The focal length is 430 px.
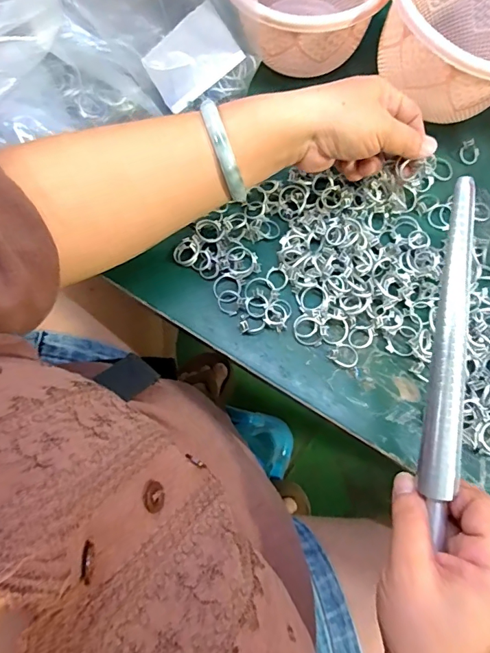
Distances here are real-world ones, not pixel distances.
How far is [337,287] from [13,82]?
0.28 meters

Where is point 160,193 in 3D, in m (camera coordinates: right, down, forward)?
(-0.052, -0.083, 0.265)

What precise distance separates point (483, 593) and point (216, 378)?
2.105ft

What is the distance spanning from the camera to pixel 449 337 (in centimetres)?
24.2

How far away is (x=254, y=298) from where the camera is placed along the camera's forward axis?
34.2 cm

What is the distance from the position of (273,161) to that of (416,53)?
15.8cm

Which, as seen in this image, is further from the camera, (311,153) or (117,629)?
(311,153)

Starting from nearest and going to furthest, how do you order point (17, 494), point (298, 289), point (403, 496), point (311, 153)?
point (17, 494), point (403, 496), point (311, 153), point (298, 289)

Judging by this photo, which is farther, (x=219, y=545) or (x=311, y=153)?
(x=311, y=153)

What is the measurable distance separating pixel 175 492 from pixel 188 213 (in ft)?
0.57

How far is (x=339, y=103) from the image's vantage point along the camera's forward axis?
0.867 ft

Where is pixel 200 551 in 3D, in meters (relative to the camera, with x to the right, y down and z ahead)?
(-0.019, 0.099, 0.203)

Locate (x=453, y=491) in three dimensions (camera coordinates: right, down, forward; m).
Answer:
(0.122, 0.096, 0.255)

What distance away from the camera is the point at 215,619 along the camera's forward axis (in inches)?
7.27

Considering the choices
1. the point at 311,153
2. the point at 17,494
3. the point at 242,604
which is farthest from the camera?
the point at 311,153

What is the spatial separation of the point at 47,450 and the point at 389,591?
186mm

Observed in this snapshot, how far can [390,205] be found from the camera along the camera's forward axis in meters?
0.35

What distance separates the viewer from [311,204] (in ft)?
1.17

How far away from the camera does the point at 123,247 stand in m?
0.28

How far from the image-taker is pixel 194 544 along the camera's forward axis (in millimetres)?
204

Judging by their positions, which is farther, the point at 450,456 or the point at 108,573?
the point at 450,456

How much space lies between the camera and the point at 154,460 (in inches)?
8.26

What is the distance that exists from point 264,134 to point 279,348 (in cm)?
15.6
